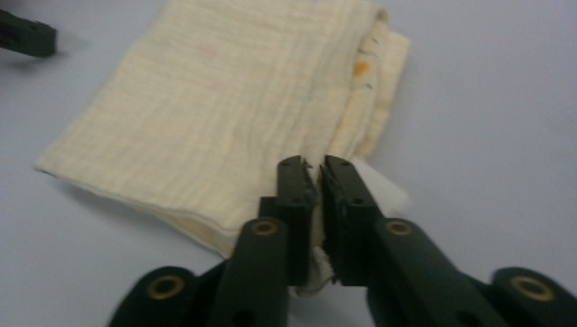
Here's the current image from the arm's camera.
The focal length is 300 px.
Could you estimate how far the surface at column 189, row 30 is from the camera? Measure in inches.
roughly 6 in

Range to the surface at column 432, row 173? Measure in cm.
roughly 14 cm

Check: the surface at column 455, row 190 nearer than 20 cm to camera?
yep

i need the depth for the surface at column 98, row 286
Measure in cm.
roughly 14 cm

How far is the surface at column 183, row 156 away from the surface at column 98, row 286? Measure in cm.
roughly 8 cm

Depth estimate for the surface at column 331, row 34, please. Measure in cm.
roughly 14 cm

